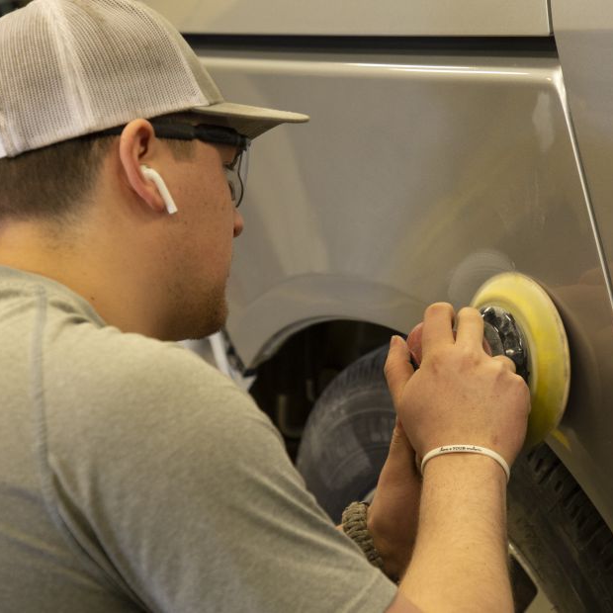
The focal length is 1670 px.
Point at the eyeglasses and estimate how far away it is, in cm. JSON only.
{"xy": [212, 138], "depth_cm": 133.6}
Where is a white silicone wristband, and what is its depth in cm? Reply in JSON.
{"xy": [466, 450], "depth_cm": 126.1}
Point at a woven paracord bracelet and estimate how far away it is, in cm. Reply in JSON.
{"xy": [360, 532], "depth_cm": 143.0}
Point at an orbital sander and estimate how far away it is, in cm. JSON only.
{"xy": [529, 346], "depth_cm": 133.2}
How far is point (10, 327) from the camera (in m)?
1.166
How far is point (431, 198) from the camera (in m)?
1.398
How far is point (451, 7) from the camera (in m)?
1.317
